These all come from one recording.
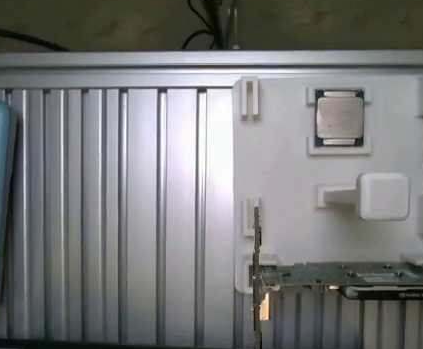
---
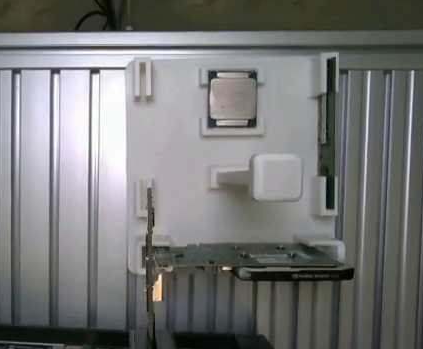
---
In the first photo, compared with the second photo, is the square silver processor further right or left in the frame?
right

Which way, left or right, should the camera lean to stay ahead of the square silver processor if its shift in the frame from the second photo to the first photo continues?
right

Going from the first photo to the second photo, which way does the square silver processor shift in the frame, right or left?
left

